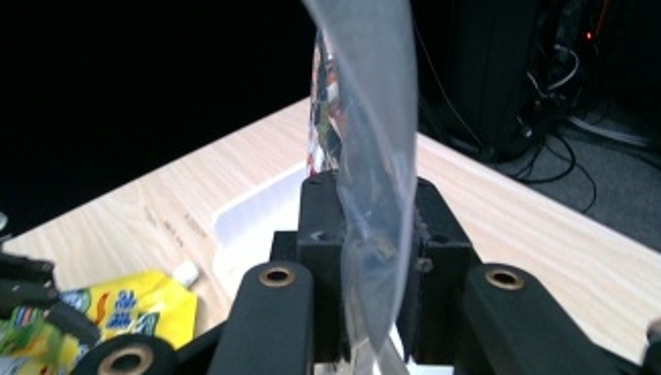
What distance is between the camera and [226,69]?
1.215m

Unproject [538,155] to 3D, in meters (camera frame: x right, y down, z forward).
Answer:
(0.737, -0.116, 1.577)

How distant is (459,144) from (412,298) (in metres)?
1.597

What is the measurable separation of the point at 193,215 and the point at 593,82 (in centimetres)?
164.6

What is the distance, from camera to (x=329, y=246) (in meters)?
0.078

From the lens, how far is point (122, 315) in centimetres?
40.3

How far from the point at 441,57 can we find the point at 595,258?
1.212m

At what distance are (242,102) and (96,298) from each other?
3.113ft

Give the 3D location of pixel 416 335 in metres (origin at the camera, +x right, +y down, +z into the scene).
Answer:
(0.016, 0.027, 0.081)

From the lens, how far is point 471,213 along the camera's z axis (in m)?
0.485

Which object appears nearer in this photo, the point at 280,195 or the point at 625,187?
the point at 280,195

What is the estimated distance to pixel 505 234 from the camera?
45.9cm

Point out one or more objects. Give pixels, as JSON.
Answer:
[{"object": "film", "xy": [376, 134]}]

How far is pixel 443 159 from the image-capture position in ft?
1.843

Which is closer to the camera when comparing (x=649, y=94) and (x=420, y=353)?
(x=420, y=353)

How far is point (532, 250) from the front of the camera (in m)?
0.439

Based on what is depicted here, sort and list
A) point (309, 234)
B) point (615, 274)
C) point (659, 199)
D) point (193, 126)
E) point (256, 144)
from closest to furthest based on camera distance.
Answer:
point (309, 234) < point (615, 274) < point (256, 144) < point (193, 126) < point (659, 199)

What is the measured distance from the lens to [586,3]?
1489 mm
